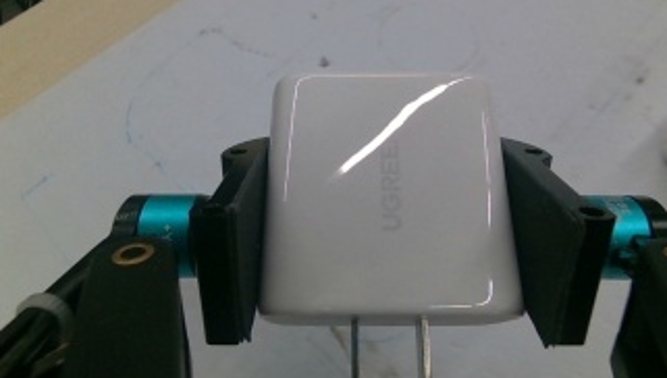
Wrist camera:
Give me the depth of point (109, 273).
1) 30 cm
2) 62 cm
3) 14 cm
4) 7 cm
4
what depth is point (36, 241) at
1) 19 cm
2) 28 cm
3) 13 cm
1
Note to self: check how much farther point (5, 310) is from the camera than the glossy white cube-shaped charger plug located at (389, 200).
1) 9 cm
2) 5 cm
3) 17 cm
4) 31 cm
1
